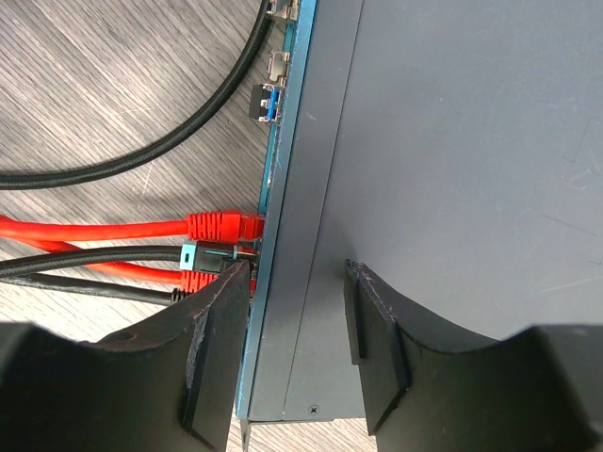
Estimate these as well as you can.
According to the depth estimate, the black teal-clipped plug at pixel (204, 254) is 6 inches from the camera.
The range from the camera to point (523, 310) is 7 inches.
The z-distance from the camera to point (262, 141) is 7 inches.
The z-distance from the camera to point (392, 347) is 3 inches.
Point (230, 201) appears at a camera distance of 7 inches.
